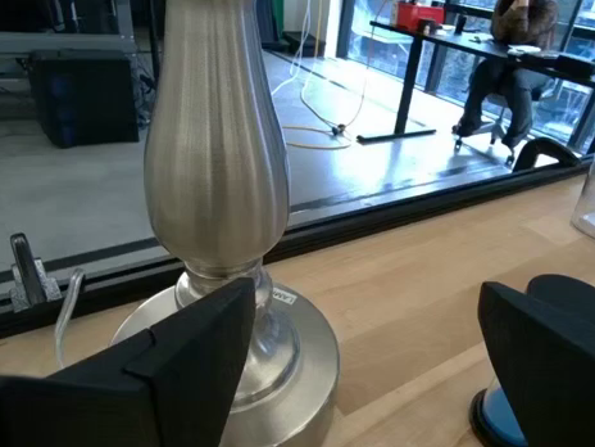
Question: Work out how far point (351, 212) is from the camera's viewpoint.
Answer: 418mm

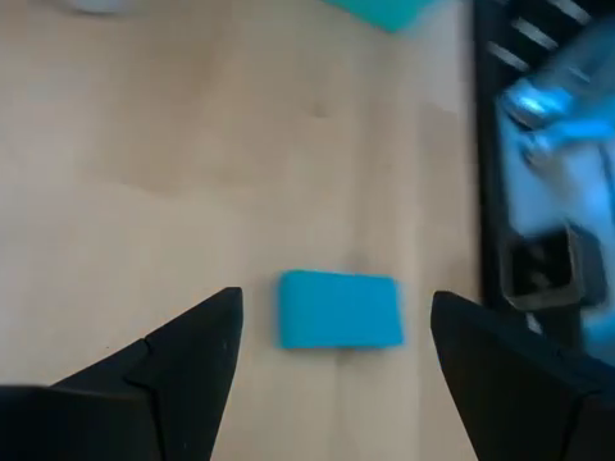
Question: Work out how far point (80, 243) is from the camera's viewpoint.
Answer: 173mm

